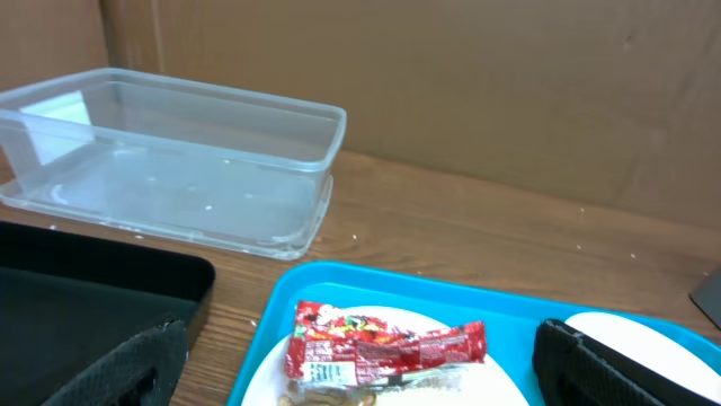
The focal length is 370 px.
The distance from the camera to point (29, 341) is 0.247 meters.
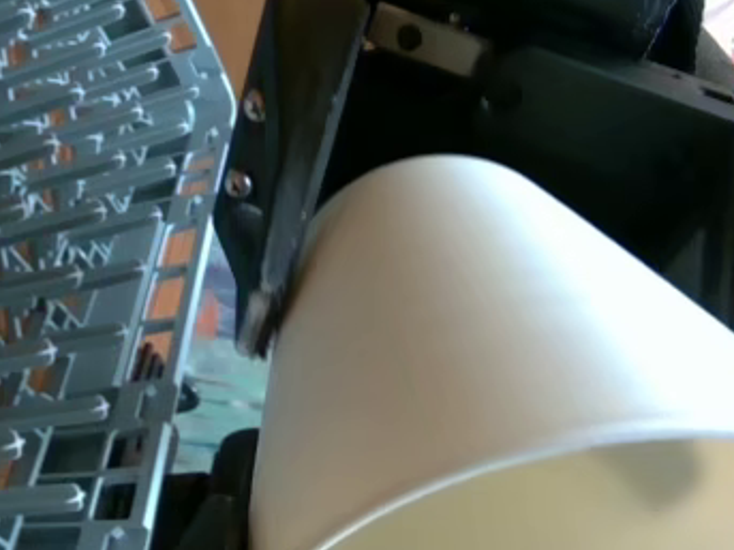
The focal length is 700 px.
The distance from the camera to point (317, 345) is 0.094 meters.
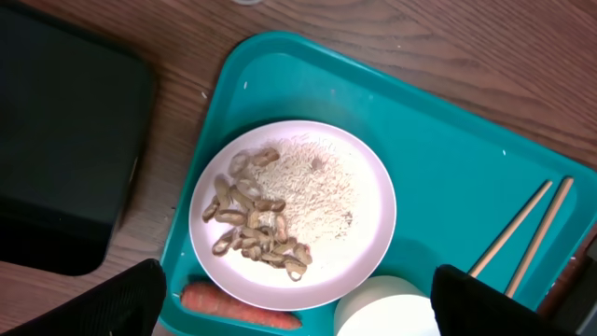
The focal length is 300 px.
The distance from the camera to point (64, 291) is 0.287 meters.
